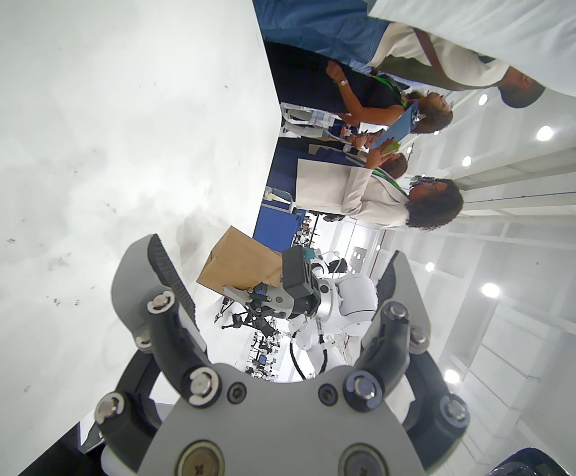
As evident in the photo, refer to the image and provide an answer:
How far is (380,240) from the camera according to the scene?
6.915 metres

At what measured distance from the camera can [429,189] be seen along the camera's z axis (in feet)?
3.458

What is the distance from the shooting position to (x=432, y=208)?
1.031 meters

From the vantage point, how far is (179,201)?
303mm

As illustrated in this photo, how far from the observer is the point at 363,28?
0.863 m

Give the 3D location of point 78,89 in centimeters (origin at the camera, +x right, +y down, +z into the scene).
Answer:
(-14.3, -10.9, 13.8)

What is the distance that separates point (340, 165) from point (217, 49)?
0.900 metres

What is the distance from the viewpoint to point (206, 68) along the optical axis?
27.1cm

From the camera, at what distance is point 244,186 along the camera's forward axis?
1.807ft

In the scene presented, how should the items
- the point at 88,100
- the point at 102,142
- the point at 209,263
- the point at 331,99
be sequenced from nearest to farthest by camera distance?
the point at 88,100 → the point at 102,142 → the point at 209,263 → the point at 331,99

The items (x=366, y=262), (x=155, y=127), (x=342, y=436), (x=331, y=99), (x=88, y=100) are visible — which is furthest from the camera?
(x=366, y=262)

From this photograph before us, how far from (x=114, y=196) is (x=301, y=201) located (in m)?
1.053

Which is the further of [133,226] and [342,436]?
[133,226]

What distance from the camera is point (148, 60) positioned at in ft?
0.611

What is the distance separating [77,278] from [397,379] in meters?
0.245

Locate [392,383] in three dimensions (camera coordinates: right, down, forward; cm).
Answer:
(3.3, 4.1, 6.2)

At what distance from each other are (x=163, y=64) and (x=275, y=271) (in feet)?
1.022

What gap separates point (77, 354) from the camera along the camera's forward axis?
198mm

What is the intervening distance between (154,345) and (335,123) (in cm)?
329.7

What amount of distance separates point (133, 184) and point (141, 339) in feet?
0.643

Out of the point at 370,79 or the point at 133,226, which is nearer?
the point at 133,226

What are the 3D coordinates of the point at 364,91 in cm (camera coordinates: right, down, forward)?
(54.2, -98.0, 134.6)

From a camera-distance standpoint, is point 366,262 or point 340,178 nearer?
point 340,178
